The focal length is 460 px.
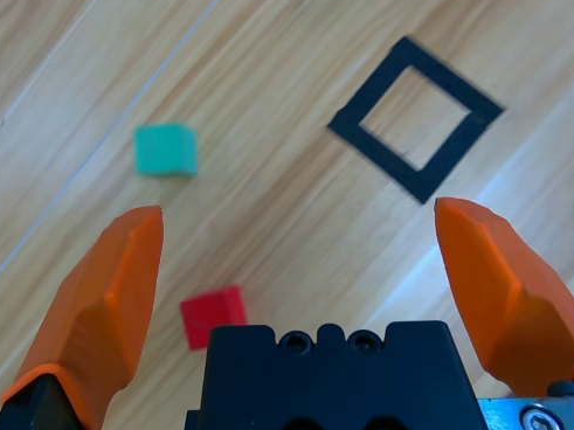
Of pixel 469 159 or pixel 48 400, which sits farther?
pixel 469 159

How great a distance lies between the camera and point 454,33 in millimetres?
377

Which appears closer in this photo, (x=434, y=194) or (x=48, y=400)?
(x=48, y=400)

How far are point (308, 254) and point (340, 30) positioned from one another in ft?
0.636

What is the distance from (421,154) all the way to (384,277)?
105 millimetres

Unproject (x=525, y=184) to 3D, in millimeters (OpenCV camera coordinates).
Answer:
(188, -25, 366)

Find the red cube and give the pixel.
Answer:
[213, 319]

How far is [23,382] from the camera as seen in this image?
76mm

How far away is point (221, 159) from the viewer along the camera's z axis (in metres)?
0.404

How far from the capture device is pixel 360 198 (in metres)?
0.385

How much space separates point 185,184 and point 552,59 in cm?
32.1

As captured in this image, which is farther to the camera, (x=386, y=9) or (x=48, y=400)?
(x=386, y=9)

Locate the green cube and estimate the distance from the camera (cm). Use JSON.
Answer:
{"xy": [165, 148], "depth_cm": 37.1}

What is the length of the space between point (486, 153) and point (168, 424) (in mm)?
353

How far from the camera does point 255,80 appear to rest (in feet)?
1.316

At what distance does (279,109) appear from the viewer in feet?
1.303

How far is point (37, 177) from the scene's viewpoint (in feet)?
1.416

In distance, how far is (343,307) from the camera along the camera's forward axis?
38.5 centimetres

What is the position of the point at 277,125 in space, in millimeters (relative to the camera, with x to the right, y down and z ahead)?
(-8, -78, 397)
